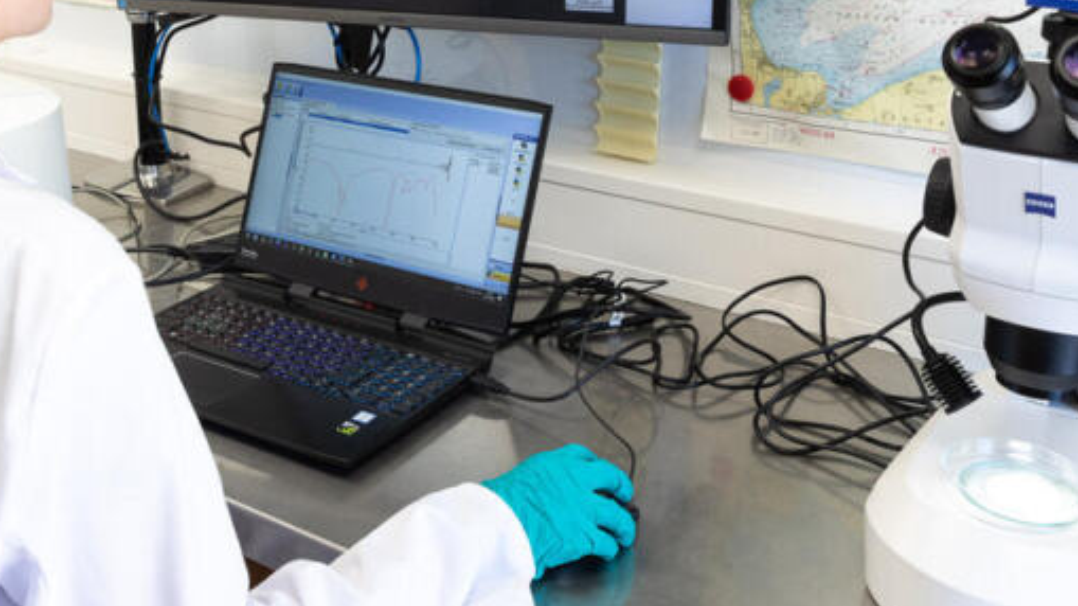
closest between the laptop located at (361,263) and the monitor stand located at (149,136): the laptop
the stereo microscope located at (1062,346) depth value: 1.16 metres
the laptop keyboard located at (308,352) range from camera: 1.53 metres
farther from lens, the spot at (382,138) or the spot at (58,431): the spot at (382,138)
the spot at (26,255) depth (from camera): 0.98 metres
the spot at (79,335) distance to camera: 0.97 metres
